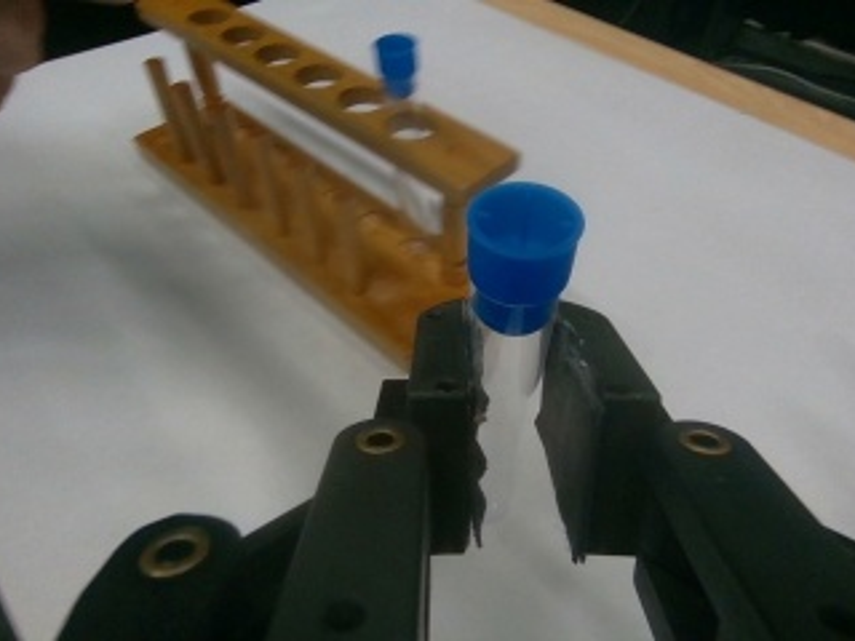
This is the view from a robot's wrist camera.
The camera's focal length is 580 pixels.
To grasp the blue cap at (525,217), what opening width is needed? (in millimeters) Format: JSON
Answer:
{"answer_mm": 12}
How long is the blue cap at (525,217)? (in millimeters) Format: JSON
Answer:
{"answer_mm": 20}
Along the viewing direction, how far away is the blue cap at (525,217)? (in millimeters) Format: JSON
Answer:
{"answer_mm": 68}
